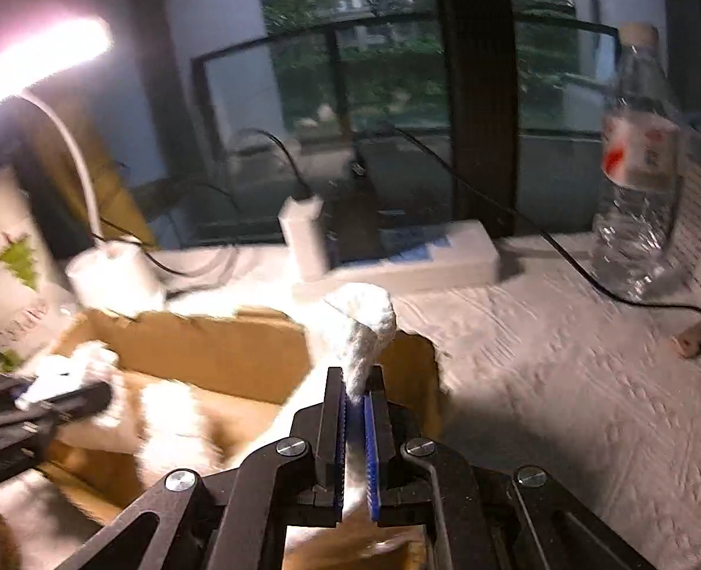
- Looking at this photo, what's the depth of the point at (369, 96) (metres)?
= 0.39
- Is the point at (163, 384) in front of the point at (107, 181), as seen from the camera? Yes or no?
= yes
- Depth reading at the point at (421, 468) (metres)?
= 0.07
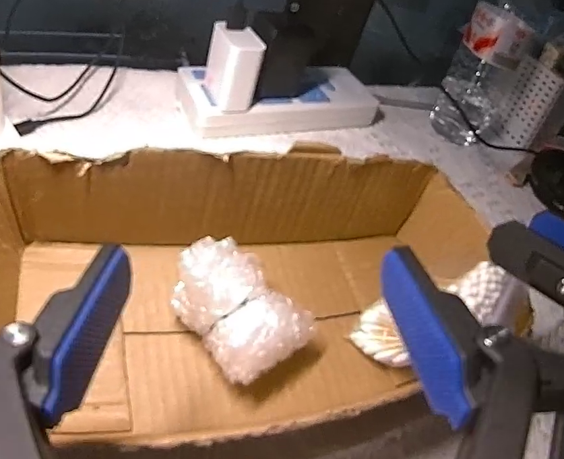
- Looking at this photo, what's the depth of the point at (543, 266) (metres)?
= 0.13
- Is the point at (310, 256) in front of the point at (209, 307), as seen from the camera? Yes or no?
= no
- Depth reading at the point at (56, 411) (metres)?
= 0.07
